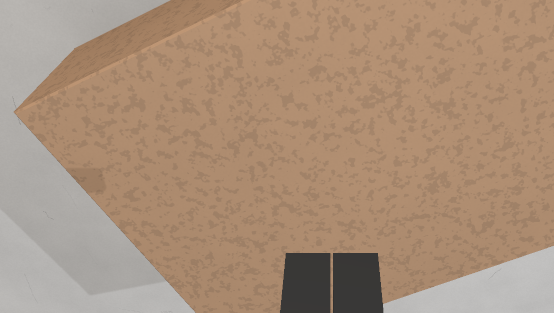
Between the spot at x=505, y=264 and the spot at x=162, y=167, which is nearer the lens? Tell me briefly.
The spot at x=162, y=167, it seems.
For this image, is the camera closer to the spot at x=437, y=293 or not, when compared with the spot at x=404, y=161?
no
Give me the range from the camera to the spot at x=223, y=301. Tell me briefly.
Close to 9.5in.
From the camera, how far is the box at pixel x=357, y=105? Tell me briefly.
Roughly 7.2in from the viewpoint.
